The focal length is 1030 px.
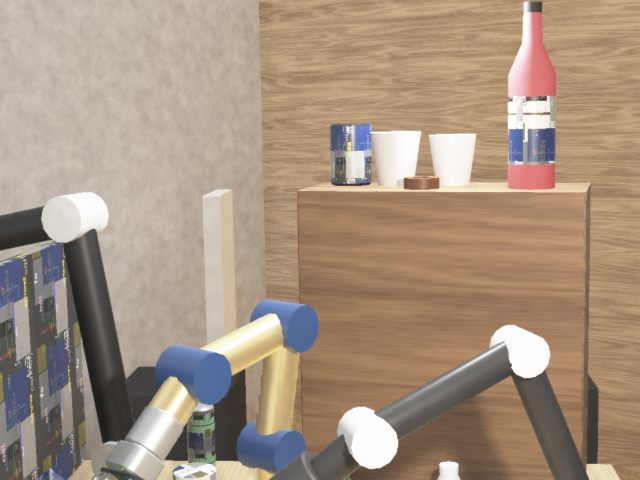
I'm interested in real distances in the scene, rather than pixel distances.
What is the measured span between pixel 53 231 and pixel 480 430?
75.9cm

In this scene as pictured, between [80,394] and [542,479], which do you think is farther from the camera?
[80,394]

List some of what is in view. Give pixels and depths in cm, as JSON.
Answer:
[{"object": "cup", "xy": [395, 156], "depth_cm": 178.4}]

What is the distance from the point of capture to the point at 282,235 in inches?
201.86

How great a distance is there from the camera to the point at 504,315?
1666 millimetres

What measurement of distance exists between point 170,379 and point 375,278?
452 millimetres

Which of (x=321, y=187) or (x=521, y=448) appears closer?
(x=521, y=448)

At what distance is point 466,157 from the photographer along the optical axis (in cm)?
178.0

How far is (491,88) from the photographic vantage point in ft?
14.494

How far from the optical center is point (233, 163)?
16.241ft

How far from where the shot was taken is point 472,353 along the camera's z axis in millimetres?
1689

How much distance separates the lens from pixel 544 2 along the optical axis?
13.924 feet

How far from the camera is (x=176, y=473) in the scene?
160.9 centimetres

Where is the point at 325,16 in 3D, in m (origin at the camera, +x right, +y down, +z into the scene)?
(0.026, -1.046, 4.841)

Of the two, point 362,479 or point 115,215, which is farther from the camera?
point 115,215

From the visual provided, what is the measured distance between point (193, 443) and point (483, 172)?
9.037ft

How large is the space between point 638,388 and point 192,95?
230.4cm

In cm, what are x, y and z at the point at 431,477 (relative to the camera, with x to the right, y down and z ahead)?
(18.7, 39.8, 173.6)
